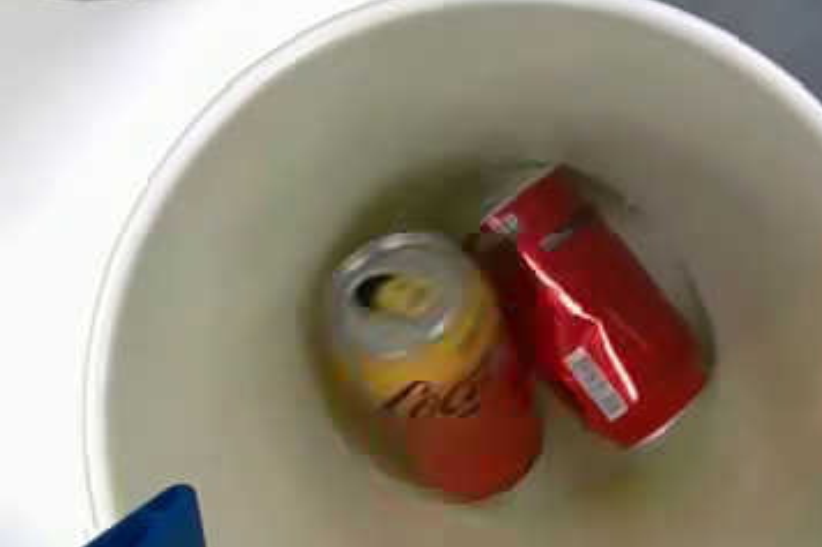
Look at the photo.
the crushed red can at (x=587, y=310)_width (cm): 6.1
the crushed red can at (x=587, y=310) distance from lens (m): 0.380
